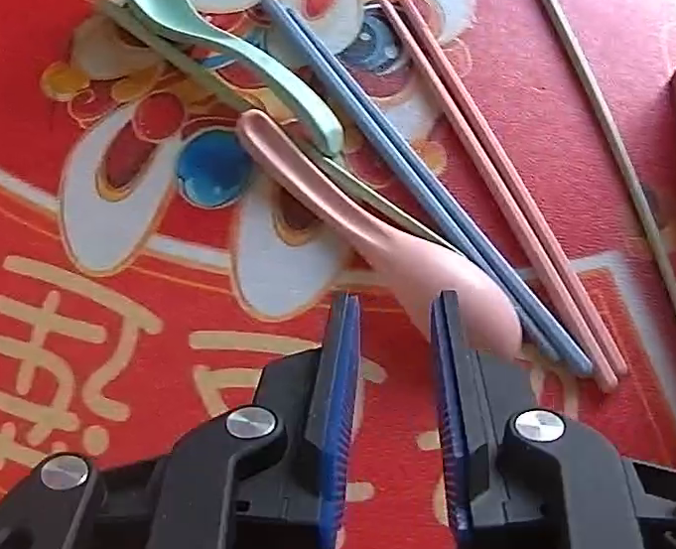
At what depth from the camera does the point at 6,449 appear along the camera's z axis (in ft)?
0.66

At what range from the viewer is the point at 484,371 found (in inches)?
3.82

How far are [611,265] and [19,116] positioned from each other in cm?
28.3

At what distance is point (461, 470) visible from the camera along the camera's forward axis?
0.08 meters

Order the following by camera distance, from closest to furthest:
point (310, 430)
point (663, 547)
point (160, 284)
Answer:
point (663, 547) → point (310, 430) → point (160, 284)

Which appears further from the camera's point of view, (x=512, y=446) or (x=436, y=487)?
(x=436, y=487)

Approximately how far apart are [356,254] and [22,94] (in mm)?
175

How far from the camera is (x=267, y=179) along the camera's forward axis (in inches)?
10.10

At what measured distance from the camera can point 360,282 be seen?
9.63 inches

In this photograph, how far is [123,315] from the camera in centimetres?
22.8

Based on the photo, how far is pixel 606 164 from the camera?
0.921 feet

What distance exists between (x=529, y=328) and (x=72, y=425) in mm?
181

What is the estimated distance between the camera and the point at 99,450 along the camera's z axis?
0.21 meters

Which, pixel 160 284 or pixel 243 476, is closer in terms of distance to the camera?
pixel 243 476

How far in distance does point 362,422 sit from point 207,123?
0.14m

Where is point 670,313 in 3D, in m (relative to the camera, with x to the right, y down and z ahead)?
(0.152, 0.024, 0.255)

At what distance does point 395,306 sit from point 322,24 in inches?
5.93

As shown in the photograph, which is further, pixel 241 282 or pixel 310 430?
pixel 241 282

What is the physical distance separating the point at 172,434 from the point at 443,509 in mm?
102

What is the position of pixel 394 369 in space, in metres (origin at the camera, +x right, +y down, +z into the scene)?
(0.021, 0.037, 0.233)

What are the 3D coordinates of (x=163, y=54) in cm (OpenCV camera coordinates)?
(-8.5, -10.1, 26.9)

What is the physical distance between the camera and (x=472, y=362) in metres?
0.10

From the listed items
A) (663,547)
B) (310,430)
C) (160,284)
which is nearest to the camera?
(663,547)
